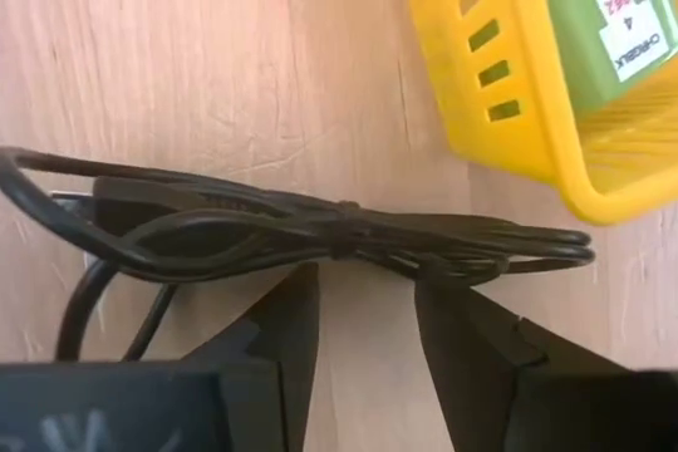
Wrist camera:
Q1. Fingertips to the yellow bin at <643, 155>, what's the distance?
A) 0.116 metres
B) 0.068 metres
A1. B

